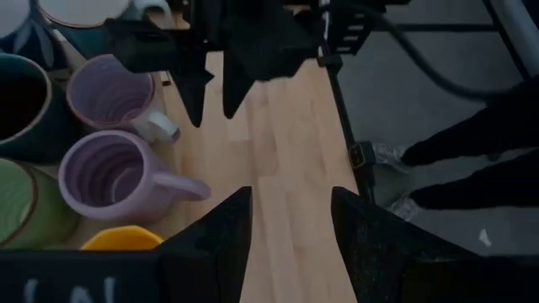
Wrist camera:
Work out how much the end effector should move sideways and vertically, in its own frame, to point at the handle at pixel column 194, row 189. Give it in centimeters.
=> Left by 8.9 centimeters / down by 7.3 centimeters.
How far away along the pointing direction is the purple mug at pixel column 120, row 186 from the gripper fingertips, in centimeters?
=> Roughly 20.5 centimeters.
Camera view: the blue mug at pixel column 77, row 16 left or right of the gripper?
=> Left.
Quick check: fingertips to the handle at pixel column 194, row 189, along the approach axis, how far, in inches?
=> Roughly 5.9 inches.
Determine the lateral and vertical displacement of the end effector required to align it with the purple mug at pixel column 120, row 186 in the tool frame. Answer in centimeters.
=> Left by 19.8 centimeters / down by 9.7 centimeters.
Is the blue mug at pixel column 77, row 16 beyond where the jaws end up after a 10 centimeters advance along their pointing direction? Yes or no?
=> Yes.
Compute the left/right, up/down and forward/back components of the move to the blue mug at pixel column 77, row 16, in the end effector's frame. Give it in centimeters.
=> Left by 21.8 centimeters / up by 9.5 centimeters / forward by 22.4 centimeters.
